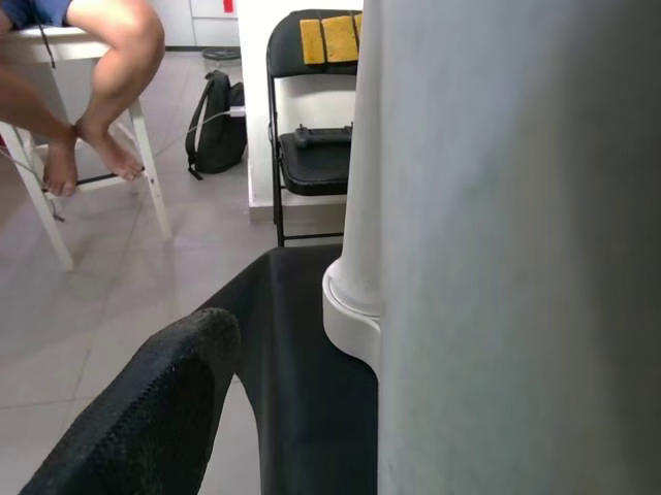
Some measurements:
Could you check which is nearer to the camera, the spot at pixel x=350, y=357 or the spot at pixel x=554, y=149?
The spot at pixel x=554, y=149 is in front.
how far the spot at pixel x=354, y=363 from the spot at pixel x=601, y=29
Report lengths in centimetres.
Straight line: 25.2 cm.
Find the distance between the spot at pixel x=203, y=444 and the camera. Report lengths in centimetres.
Approximately 7.7 cm.
